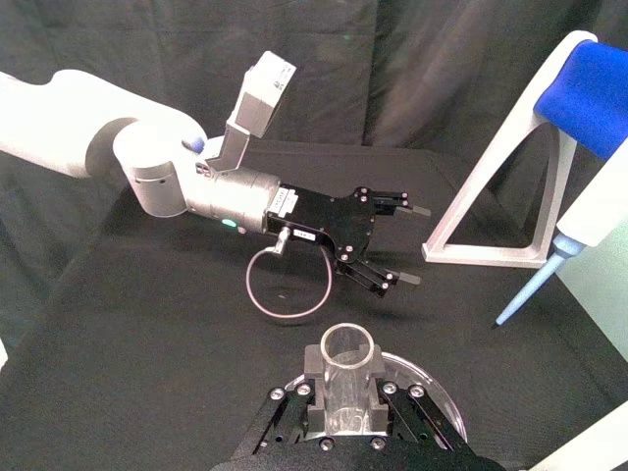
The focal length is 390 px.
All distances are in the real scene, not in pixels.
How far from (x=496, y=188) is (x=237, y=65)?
1.962ft

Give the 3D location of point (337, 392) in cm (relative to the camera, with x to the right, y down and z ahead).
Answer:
(0.9, 5.8, 14.3)

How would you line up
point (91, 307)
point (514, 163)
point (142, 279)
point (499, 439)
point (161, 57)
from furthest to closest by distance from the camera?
point (514, 163), point (161, 57), point (142, 279), point (91, 307), point (499, 439)

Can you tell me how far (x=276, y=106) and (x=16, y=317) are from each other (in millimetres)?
1220

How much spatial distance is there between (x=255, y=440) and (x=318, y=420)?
0.092 feet

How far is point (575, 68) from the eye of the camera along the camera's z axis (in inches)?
13.56

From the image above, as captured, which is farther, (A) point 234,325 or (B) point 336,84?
(B) point 336,84

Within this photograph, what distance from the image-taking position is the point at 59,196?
2.845ft

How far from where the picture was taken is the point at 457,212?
47.0 centimetres

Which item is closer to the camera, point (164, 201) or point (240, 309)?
point (164, 201)

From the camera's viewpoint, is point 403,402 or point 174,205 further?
point 174,205

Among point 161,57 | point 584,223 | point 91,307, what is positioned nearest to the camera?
point 584,223

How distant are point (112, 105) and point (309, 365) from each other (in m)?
0.35

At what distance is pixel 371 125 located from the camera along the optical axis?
780mm

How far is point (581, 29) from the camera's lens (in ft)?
2.15

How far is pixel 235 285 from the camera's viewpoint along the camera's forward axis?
44.4 centimetres

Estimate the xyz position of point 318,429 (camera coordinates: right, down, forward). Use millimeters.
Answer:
(2, 70, 139)

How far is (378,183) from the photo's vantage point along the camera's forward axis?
67.0cm

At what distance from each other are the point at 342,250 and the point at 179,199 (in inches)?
6.67

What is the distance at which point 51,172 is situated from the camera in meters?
0.83

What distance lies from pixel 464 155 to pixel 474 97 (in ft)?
0.39

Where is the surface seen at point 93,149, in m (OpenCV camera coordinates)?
(-0.212, -0.084, 0.371)

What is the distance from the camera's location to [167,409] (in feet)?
1.05
